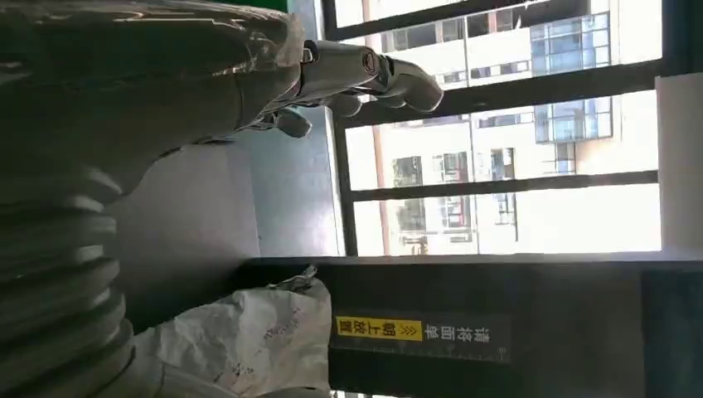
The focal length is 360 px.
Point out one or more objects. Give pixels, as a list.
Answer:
- parcel (256, 341)

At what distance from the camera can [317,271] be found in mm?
406
